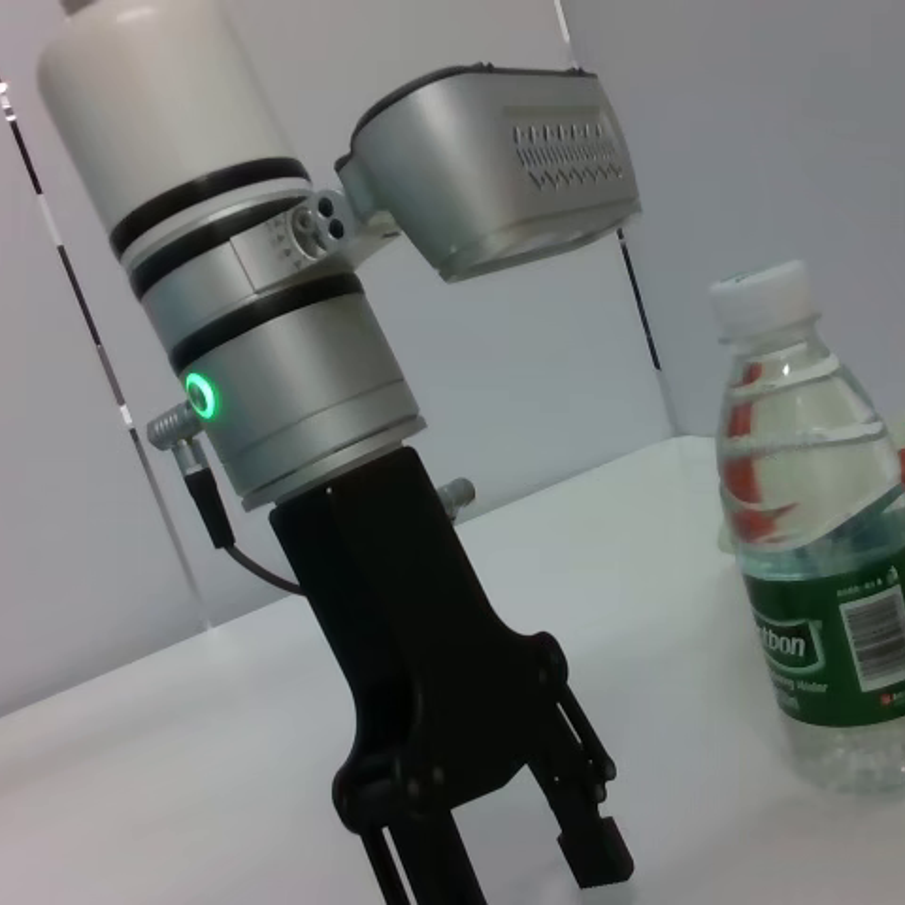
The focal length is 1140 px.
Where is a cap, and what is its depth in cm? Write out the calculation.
Location: (762, 300)
Edge pixels: (716, 312), (808, 289)
Apparent size = √((808 - 716)² + (312 - 289)²) = 95 px
Physical size ≈ 2.9 cm
Distance = focal length · physical size / apparent size = 1140 · 2.9 / 95 = 34.8 cm
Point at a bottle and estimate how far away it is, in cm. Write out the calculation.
Location: (817, 504)
Edge pixels: (752, 274), (894, 788)
Apparent size = √((894 - 752)² + (788 - 274)²) = 533 px
Physical size ≈ 17.8 cm
Distance = focal length · physical size / apparent size = 1140 · 17.8 / 533 = 38.1 cm
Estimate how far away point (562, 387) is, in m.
0.922
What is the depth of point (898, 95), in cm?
62.6
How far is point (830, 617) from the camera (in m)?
0.370
